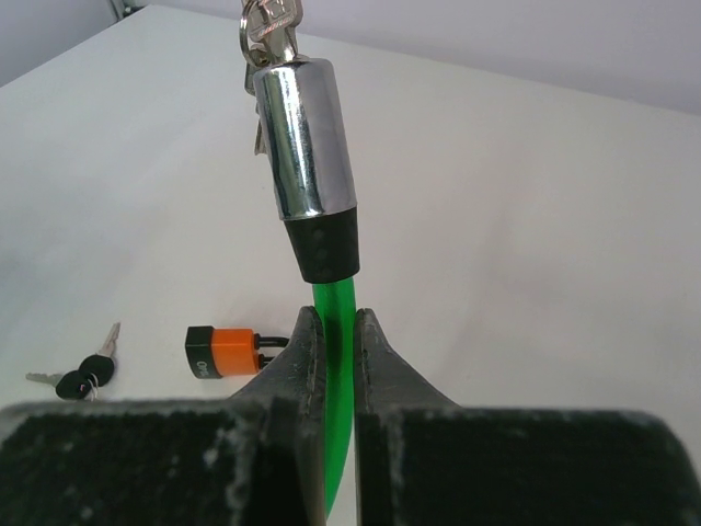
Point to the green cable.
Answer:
(335, 363)

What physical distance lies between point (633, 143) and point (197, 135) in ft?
1.47

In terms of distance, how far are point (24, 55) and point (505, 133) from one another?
2.295 ft

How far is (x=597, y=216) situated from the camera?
0.40 meters

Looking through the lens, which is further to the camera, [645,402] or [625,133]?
[625,133]

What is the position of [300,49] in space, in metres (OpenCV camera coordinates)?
(-0.066, -0.283, 0.624)

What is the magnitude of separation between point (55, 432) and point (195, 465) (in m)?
0.01

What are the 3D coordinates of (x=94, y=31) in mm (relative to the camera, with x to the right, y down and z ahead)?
(-426, -386, 772)

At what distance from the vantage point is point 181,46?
2.141 ft

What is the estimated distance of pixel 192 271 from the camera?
1.276 ft

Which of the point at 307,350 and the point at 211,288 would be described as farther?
the point at 211,288

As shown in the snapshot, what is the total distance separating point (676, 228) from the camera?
38.9cm

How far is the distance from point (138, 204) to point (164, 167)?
5.6 cm

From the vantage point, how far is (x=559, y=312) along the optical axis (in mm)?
344

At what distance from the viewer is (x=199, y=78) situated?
593mm

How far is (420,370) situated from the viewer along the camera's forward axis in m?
0.32

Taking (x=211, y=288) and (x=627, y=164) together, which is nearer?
(x=211, y=288)

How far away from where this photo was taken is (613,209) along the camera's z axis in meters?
0.41
